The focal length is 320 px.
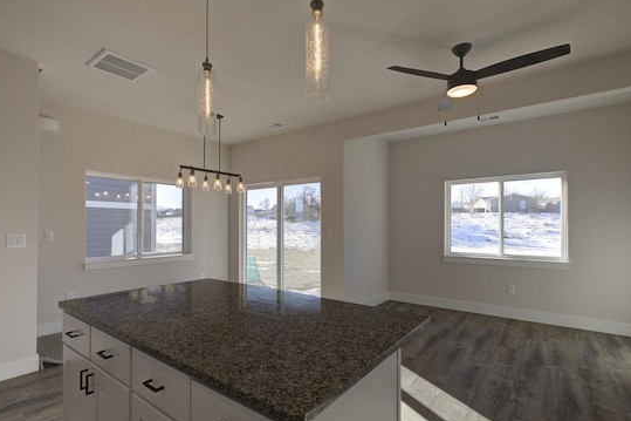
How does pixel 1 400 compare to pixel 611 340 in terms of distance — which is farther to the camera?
pixel 611 340

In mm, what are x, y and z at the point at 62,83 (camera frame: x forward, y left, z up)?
(3402, 2683, 1333)

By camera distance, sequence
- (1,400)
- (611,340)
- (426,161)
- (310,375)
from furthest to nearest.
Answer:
(426,161) → (611,340) → (1,400) → (310,375)

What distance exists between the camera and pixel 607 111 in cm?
409

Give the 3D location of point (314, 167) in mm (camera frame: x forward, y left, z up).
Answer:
(5082, 25, 668)

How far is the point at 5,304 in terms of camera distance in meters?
2.69

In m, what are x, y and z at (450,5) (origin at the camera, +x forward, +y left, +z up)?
(2.35, -0.94, 1.43)

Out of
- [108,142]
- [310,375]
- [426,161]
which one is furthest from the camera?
[426,161]

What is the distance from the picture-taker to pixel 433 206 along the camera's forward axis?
5303 mm

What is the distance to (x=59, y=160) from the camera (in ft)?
12.8

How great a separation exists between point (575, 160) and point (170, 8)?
484 cm

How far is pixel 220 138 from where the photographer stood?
5.73m

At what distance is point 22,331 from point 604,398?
16.0 feet

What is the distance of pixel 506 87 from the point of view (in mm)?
3574

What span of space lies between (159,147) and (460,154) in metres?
4.68

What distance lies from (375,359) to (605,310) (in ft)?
14.9

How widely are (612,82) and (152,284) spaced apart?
19.5ft

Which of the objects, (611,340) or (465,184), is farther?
(465,184)

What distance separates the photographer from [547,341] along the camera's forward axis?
3.64 meters

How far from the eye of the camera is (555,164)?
4.39 metres

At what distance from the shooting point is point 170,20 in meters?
2.42

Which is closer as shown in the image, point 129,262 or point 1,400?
point 1,400

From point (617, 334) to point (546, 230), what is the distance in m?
1.43
